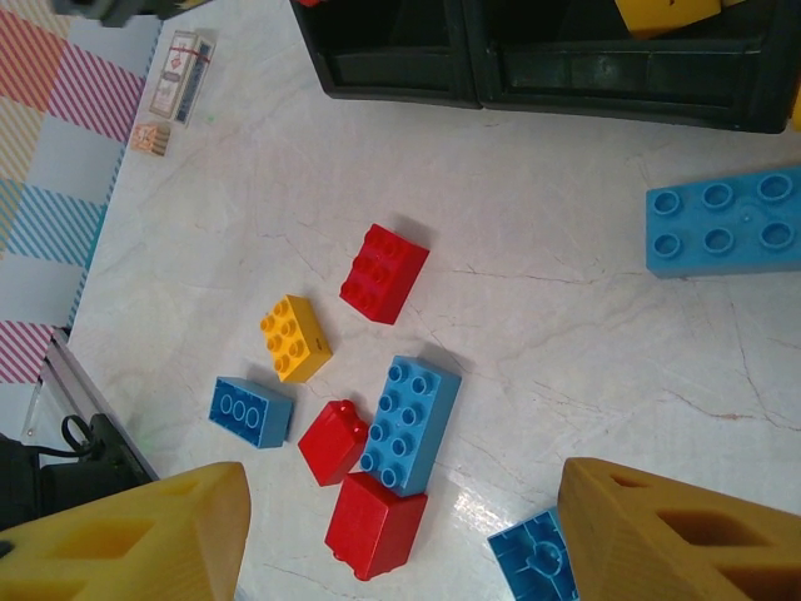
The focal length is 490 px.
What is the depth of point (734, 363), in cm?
17.9
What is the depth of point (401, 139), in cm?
30.4
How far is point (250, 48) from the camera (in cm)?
43.9
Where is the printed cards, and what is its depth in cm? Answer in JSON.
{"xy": [185, 75], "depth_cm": 48.0}
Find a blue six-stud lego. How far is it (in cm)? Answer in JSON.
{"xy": [725, 223], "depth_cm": 17.1}
